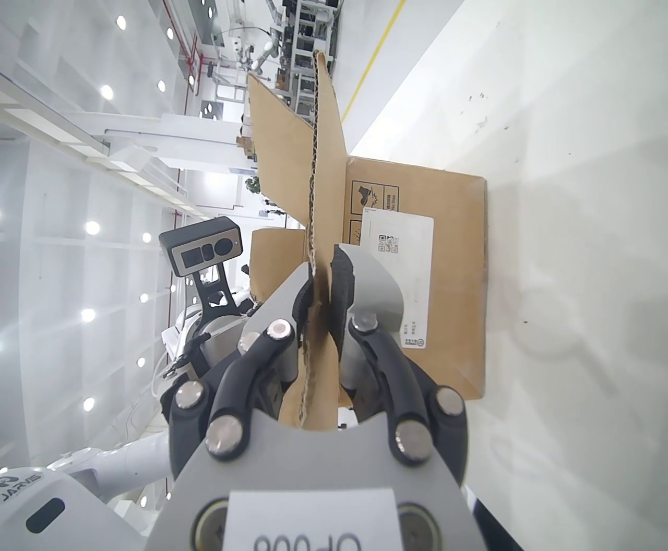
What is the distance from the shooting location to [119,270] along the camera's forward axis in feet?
14.182

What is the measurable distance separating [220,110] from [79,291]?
4820 mm

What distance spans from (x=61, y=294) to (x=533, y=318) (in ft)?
15.463

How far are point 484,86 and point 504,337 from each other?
10.59 inches

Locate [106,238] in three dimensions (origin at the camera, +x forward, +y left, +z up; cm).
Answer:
(395.8, 346.3, 47.0)

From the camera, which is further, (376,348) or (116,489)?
(116,489)

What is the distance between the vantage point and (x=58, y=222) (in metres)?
3.079

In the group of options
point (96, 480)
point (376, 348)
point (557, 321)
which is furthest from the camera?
point (96, 480)

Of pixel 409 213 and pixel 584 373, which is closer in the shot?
pixel 584 373

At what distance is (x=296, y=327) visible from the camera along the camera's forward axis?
0.088 metres

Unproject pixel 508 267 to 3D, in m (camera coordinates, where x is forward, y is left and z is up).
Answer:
(0.225, -0.176, 0.000)

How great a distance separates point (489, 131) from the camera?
0.825 ft

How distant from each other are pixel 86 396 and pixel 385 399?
534.1cm

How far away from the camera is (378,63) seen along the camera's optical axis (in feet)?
7.156

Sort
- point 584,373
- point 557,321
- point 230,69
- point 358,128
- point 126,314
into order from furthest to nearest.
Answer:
1. point 230,69
2. point 126,314
3. point 358,128
4. point 557,321
5. point 584,373

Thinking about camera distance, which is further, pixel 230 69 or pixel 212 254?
pixel 230 69

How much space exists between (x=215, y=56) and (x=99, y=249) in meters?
5.013

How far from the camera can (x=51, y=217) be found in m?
2.978

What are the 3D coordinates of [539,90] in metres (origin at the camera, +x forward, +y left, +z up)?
(0.196, -0.191, 0.155)

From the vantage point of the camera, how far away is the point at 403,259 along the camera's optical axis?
0.769 ft

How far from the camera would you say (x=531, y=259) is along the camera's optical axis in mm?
202

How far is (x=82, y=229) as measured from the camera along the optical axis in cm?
346.8

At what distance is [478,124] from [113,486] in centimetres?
74.9
